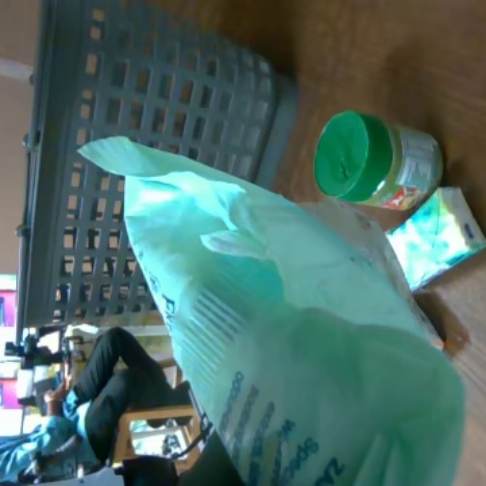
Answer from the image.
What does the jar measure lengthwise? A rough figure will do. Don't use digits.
ten centimetres

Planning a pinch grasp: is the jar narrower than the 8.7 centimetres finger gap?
yes

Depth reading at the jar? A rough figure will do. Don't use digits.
thirty-one centimetres

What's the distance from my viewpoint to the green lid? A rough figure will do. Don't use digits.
thirty-two centimetres

